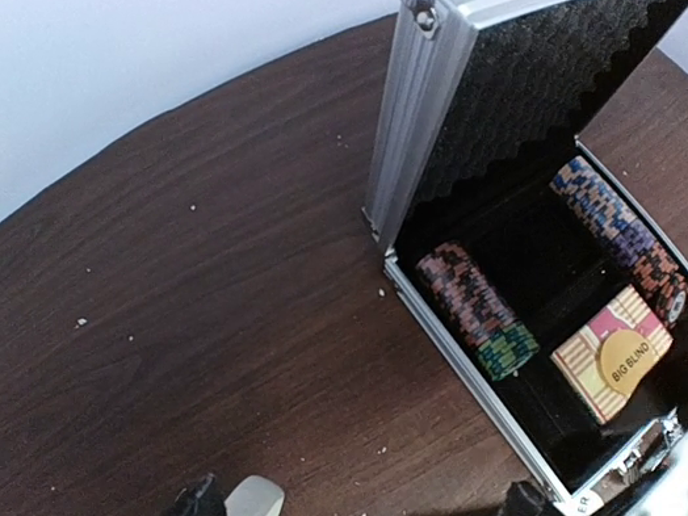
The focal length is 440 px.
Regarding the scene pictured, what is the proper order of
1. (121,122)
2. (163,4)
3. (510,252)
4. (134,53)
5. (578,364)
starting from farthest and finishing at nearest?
(121,122)
(134,53)
(163,4)
(510,252)
(578,364)

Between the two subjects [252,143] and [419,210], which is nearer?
[419,210]

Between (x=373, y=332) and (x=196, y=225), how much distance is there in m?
0.17

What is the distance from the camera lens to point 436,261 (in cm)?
28.6

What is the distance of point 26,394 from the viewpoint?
11.94 inches

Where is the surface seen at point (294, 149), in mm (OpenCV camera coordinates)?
(-44, -98, 389)

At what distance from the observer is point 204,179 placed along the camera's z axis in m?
0.38

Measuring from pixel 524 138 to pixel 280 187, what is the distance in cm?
20.2

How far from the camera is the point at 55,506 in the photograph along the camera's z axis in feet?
0.86

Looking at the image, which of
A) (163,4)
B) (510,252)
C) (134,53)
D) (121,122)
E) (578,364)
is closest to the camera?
(578,364)

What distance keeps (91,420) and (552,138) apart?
432 mm

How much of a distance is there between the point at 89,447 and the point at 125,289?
0.13 meters

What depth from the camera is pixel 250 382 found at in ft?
0.99

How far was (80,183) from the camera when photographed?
0.40 metres

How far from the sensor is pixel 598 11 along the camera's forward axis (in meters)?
0.17

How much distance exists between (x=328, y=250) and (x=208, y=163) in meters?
0.15

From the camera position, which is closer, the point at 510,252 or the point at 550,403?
the point at 550,403

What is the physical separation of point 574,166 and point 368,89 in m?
0.21

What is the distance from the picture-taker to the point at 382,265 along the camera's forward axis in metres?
0.33

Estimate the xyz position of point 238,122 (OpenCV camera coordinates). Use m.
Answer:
(-0.103, -0.132, 0.409)

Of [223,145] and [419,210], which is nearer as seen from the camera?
[419,210]

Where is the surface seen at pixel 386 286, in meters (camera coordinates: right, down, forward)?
(0.032, 0.021, 0.327)

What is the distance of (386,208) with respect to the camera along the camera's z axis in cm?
24.3
